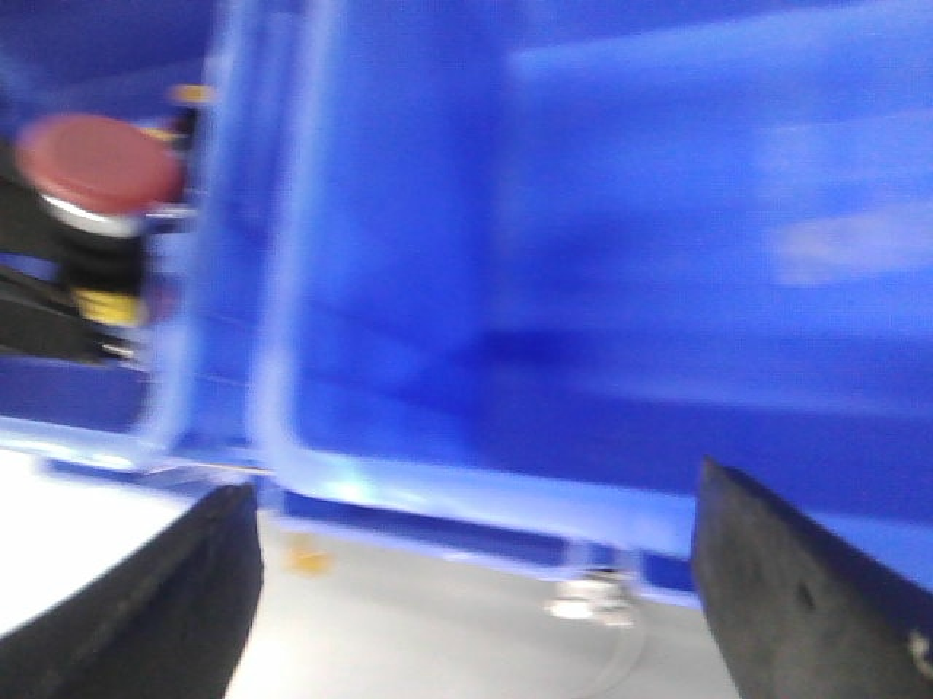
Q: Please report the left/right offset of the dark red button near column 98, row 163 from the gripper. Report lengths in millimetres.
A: Just about 99 mm left.
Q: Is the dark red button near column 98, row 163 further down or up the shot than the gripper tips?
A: In the shot, the dark red button near column 98, row 163 appears further up.
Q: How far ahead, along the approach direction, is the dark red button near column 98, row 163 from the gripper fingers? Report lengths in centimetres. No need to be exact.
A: 10 cm in the pointing direction.
